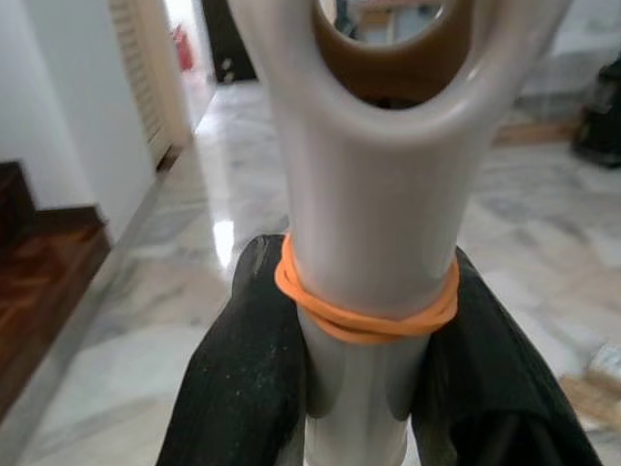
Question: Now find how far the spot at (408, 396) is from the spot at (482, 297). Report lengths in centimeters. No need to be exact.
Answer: The distance separating the spot at (482, 297) and the spot at (408, 396) is roughly 2cm.

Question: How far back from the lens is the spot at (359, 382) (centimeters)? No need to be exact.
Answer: The camera is separated from the spot at (359, 382) by 7cm.

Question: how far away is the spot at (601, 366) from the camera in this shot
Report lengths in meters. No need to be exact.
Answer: Seen from the camera, the spot at (601, 366) lies at a depth of 0.99m.

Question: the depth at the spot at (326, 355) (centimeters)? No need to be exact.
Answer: Relative to the camera, the spot at (326, 355) sits at a depth of 7cm.

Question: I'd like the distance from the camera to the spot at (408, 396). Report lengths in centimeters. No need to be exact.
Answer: The spot at (408, 396) has a depth from the camera of 7cm.

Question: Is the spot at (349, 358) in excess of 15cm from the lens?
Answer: nope

